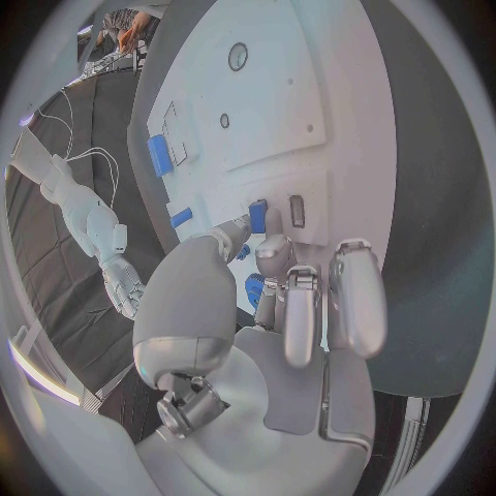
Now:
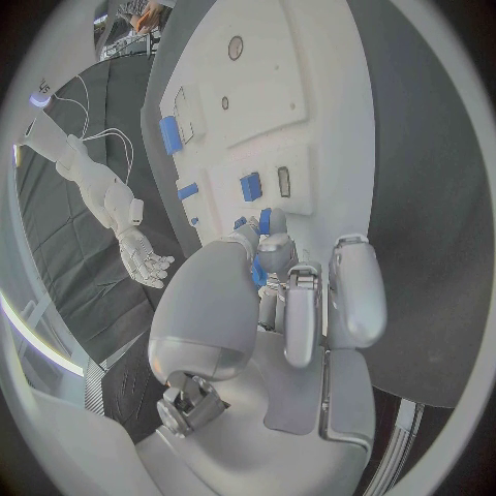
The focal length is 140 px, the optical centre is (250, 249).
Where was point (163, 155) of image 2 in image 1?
[152, 177]
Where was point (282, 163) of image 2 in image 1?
[296, 191]
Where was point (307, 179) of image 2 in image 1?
[324, 209]
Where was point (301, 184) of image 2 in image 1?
[317, 214]
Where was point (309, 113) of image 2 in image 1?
[327, 136]
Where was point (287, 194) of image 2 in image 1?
[301, 224]
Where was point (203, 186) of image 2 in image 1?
[198, 212]
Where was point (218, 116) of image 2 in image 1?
[216, 135]
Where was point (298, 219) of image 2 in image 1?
[310, 248]
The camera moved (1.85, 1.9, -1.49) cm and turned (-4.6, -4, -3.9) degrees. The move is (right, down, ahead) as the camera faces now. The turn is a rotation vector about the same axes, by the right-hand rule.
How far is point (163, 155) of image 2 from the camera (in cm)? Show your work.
Match in image 1: (152, 177)
Lens distortion: too large to triangulate
Depth by eye ≈ 36.4 cm
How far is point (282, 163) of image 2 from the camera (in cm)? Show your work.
Match in image 1: (296, 191)
Lens distortion: too large to triangulate
Depth by eye ≈ 11.7 cm
